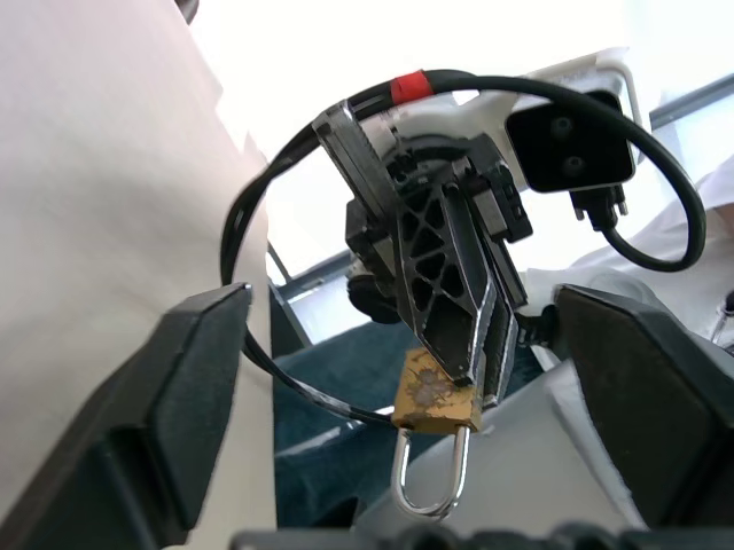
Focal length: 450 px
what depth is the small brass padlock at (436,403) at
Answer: About 4.7 inches.
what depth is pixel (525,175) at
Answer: About 7.1 inches.
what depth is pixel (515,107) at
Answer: About 6.5 inches.
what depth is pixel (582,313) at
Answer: About 3.8 inches.
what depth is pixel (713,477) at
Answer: About 2.5 inches.
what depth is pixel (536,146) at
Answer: About 6.7 inches.
